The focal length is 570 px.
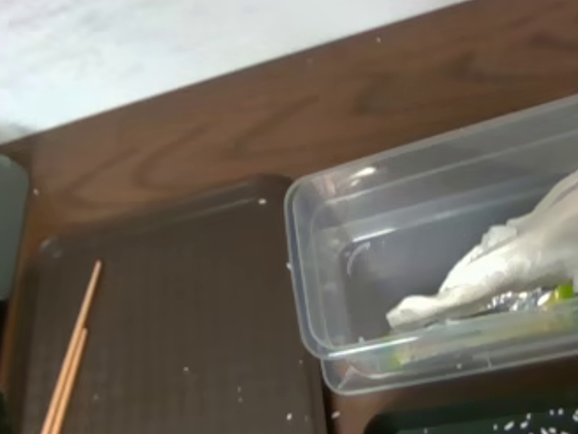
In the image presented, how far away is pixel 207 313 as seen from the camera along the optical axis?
49.7 cm

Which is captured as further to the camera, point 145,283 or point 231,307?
point 145,283

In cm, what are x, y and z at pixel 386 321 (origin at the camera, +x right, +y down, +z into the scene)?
(7.5, 8.0, 43.7)

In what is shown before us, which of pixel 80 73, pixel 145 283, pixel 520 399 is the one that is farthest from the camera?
pixel 80 73

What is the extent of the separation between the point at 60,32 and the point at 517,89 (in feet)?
1.423

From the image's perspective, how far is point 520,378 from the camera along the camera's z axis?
39.1 centimetres

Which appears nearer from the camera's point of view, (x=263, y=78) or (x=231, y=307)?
(x=231, y=307)

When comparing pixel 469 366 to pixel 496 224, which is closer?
pixel 469 366

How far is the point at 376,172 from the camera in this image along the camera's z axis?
41.2 cm

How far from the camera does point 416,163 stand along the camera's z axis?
0.407 metres

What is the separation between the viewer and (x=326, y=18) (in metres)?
0.572

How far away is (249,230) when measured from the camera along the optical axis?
520 mm

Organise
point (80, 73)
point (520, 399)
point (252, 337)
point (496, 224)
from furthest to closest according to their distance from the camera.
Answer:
point (80, 73), point (252, 337), point (496, 224), point (520, 399)

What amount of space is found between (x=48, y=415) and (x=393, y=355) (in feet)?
1.050

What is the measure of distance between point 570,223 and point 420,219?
0.360ft

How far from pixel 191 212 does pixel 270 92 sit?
15.0cm

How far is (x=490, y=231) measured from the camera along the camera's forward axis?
40.9 cm

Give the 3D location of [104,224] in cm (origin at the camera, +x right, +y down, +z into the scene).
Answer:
(-18.7, 0.8, 58.0)

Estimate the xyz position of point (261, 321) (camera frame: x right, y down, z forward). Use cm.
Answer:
(-2.3, 8.8, 47.6)

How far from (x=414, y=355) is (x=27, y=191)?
1.575 feet

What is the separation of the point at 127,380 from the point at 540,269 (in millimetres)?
346

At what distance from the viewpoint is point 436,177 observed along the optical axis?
1.386 feet

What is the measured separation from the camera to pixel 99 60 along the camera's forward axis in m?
0.600
